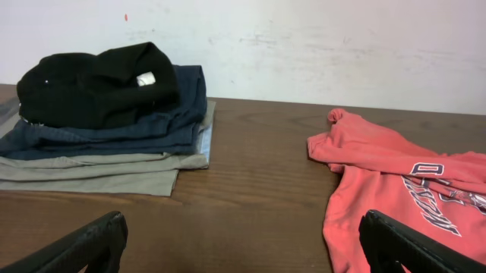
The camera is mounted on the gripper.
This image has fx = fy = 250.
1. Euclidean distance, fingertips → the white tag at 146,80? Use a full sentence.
Measured at the fingertips, my distance to the white tag at 146,80 is 387 millimeters.
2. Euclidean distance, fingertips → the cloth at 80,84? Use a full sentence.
Measured at the fingertips, my distance to the cloth at 80,84 is 392 millimeters.
